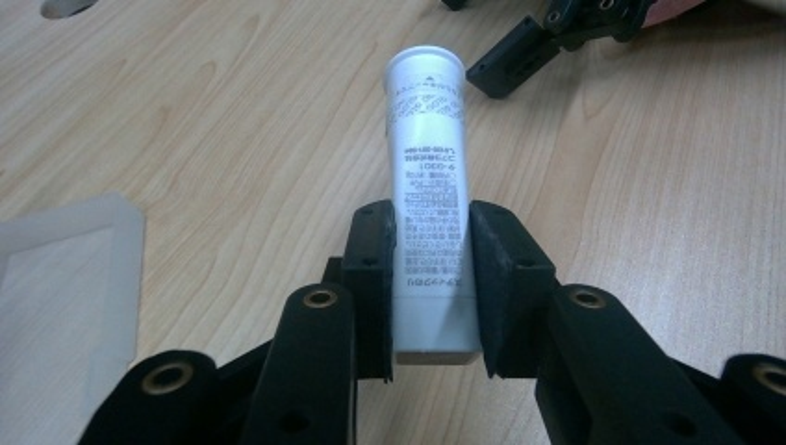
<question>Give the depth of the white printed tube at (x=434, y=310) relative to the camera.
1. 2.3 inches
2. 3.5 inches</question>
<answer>2.</answer>
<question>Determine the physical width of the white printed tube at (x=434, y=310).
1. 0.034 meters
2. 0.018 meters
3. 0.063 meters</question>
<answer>2.</answer>
